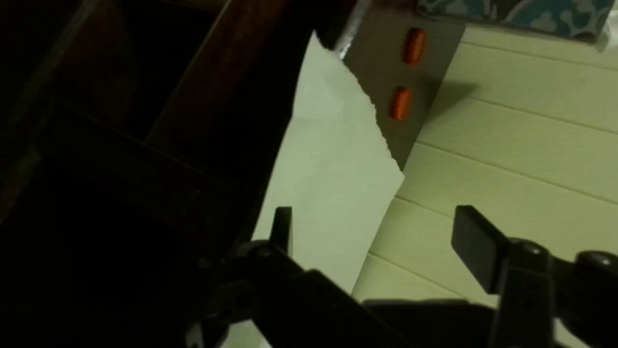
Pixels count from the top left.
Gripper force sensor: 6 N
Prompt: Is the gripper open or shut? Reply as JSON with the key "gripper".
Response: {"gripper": "open"}

Prompt: Are the camera and the paper at column 333, row 145 less than 38 cm apart? Write 1 for yes and 0 for no.
Response: 1

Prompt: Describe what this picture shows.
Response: A dim wrist-camera view shows a torn piece of white paper between dark wooden compartments and a pale panelled surface, with two small orange-red objects and a patterned item near the top and black gripper fingers at the bottom.

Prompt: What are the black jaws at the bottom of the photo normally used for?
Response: Gripping and holding objects

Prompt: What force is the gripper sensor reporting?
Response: The gripper sensor is reporting a force of 6 N.

